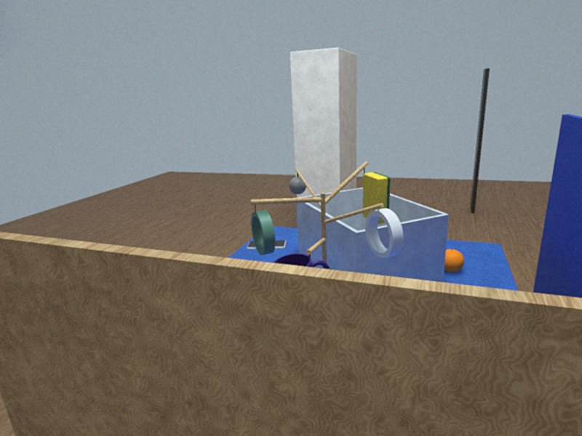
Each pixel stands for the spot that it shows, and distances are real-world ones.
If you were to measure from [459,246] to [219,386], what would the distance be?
1168mm

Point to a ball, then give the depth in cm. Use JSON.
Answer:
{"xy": [297, 186], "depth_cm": 91.9}

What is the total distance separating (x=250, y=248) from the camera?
1.478 metres

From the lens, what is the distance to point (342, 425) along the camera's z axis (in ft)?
1.425

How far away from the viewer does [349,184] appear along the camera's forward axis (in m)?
2.680

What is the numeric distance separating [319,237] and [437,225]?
349 mm

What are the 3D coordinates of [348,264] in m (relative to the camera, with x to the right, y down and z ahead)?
(0.156, 0.126, 1.046)

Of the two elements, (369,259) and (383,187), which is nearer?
(383,187)

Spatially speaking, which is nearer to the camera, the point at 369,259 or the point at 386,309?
the point at 386,309

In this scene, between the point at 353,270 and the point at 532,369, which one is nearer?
the point at 532,369

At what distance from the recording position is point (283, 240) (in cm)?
152.7

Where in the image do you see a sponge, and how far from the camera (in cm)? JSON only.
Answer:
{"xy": [375, 192], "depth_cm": 83.8}

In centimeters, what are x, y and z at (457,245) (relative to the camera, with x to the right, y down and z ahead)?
(61.6, 10.3, 141.4)

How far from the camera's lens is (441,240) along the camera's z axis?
1094 millimetres

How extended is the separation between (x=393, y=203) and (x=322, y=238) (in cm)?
55.1

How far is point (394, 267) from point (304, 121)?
4.944 feet

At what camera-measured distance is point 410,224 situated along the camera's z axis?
1.036m

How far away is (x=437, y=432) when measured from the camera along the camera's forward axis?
1.288 ft

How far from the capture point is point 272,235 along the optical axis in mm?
791
